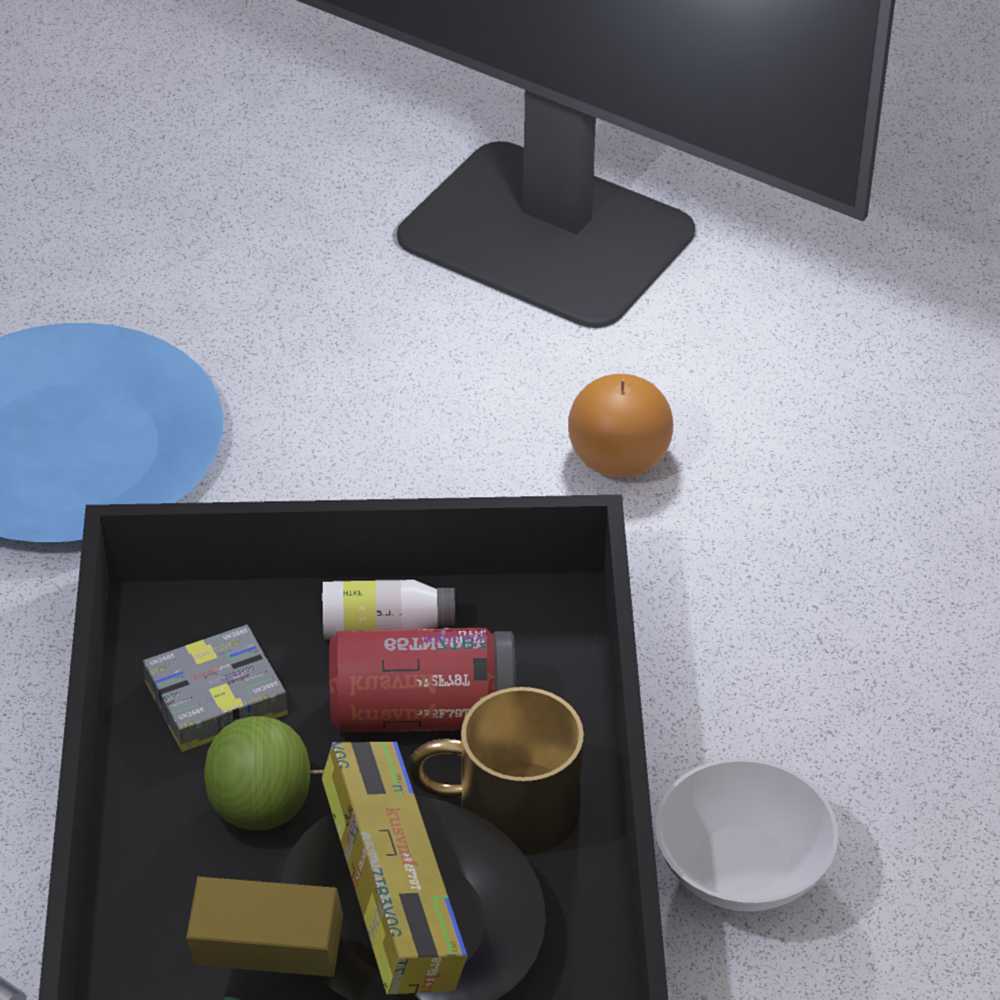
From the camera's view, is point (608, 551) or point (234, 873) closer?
point (234, 873)

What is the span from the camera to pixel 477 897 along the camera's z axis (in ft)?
6.299

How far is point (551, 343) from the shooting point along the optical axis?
7.723 feet

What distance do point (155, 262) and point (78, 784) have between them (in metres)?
0.627

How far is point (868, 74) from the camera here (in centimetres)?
213.8

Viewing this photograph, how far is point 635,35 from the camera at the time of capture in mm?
2245

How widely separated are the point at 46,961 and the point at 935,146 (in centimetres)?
116.7

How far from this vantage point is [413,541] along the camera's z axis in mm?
2135

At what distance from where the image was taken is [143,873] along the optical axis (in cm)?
196.1

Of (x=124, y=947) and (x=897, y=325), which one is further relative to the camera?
(x=897, y=325)

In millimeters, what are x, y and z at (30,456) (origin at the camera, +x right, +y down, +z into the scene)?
(-372, -34, 2249)

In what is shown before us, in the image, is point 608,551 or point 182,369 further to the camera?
point 182,369

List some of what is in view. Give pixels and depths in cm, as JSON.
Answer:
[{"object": "jar", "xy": [415, 677], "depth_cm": 200.3}, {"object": "mug", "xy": [516, 749], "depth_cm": 201.8}]

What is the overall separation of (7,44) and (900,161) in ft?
2.729

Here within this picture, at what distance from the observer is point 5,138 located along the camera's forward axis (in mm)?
2542

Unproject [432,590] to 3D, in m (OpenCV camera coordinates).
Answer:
(-0.050, 0.067, 2.102)

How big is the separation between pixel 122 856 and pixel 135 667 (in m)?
0.175

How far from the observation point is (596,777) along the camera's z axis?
6.641 ft
